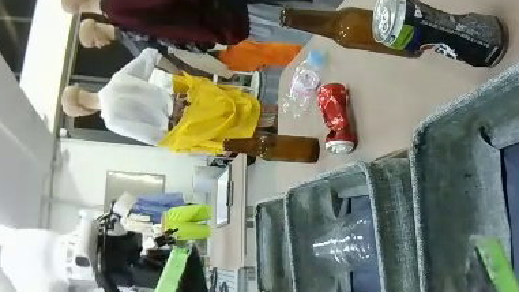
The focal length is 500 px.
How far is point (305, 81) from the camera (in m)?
1.12
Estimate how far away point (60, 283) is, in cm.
65.4
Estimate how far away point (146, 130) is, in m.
2.62
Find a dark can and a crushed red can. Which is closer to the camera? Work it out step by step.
Dark can: pixel (407, 25), depth ≈ 44.7 cm
Crushed red can: pixel (341, 141), depth ≈ 82.4 cm
Compare the depths: 44.7 < 82.4
Closer: dark can
